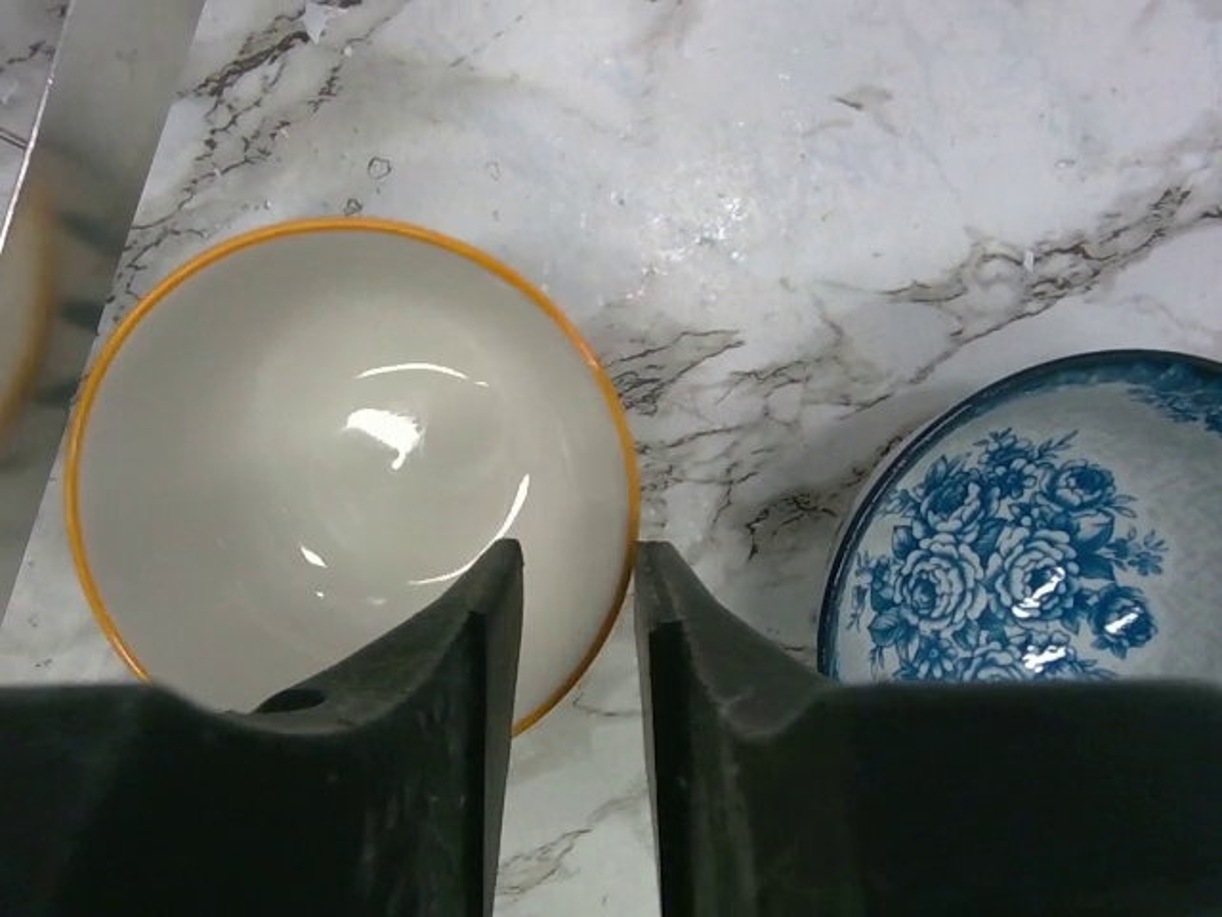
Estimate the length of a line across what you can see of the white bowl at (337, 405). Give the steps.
Real span ~ 11.9 cm
Edges: (68, 449), (636, 487)
Apparent span = sqrt((636 - 68)**2 + (487 - 449)**2) = 569 px
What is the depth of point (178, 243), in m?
0.190
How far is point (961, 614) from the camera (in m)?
0.201
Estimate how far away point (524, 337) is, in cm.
17.6
